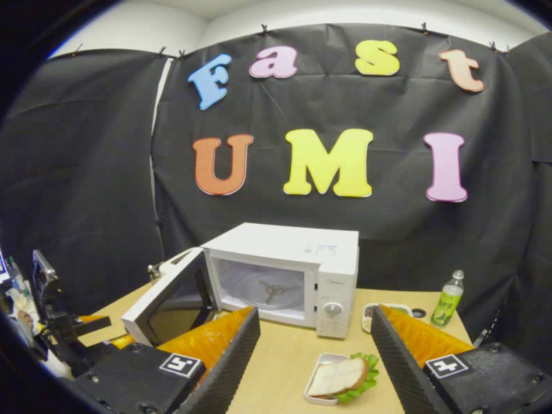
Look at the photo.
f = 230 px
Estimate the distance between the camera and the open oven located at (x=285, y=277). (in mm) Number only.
694

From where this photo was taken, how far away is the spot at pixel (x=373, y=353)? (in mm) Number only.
404

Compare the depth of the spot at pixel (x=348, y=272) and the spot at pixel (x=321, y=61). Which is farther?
spot at pixel (x=321, y=61)

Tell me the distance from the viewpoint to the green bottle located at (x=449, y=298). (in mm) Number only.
407

